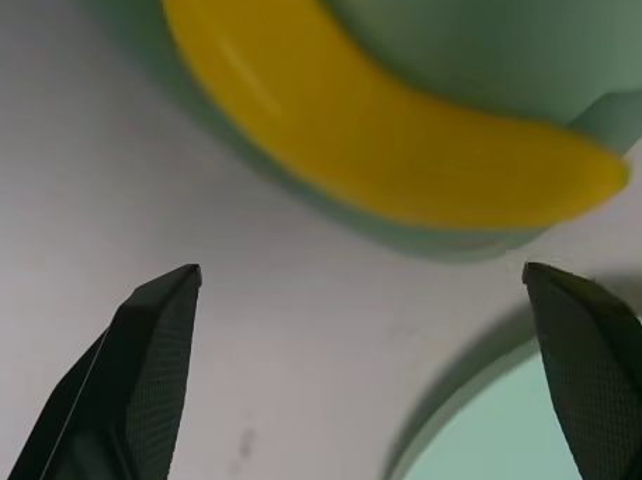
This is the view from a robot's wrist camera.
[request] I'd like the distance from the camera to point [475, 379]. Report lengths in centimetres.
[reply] 23.2 cm.
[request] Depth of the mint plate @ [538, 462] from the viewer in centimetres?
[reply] 25.1 cm.
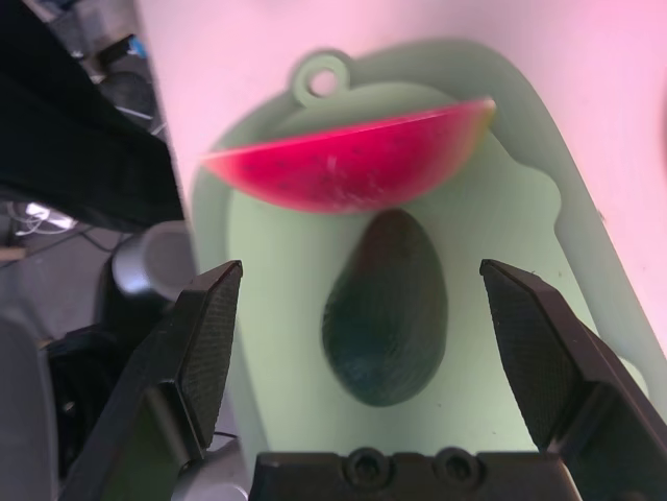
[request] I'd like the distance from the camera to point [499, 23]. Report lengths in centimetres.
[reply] 21.9 cm.
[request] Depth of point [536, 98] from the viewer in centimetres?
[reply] 20.9 cm.
